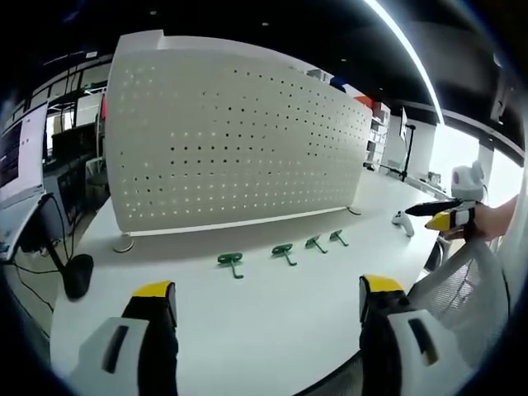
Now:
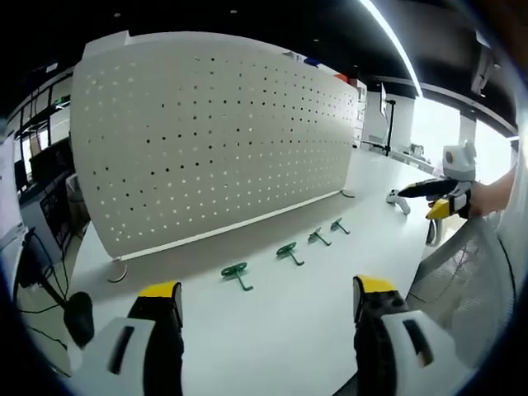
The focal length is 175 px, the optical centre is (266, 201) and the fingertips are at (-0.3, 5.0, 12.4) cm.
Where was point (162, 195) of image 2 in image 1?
[177, 183]
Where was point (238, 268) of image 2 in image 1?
[234, 257]
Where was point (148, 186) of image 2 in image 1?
[166, 173]
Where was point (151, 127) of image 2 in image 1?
[175, 124]
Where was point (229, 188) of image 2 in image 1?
[238, 188]
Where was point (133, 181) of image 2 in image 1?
[154, 167]
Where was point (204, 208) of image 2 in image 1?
[213, 202]
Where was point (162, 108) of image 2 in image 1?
[187, 108]
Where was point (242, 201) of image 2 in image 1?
[248, 202]
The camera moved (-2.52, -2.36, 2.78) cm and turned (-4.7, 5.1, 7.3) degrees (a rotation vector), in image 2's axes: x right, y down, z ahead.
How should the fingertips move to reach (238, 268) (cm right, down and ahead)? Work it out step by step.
In image 1: (234, 257)
Lens distortion: small
Without the rotation = (234, 257) rotated by (4.7, -5.1, -7.3) degrees = (225, 247)
Disparity in y = 247 - 268 = -21 px
Pixels from centre = 247 - 201 = 46 px
Depth = (focal length * move down - pixels from centre * move ahead) / disparity = (175 * (-2.36) - 46 * 2.78) / (-21) = (-413 - 127.88) / (-21) = -540.88 / (-21) = 25.8 cm
Right of the camera: about -4.4 cm
Down from the camera: about 10.5 cm
Offset = (right, down, depth) - fingertips = (-4.4, 10.5, 25.8) - (-0.3, 5.0, 12.4) = (-4.1, 5.5, 13.4) cm
Is that point where the fingertips would close? no
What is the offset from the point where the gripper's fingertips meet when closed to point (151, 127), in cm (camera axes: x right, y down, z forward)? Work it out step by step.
In image 1: (175, 124)
Lens distortion: too large to triangulate
Depth: about 20.3 cm
Right of the camera: about -17.3 cm
Down from the camera: about -11.1 cm
Offset = (right, down, depth) - fingertips = (-17.3, -11.1, 20.3) - (-0.3, 5.0, 12.4) = (-17.0, -16.1, 7.9) cm
Is that point where the fingertips would close? no
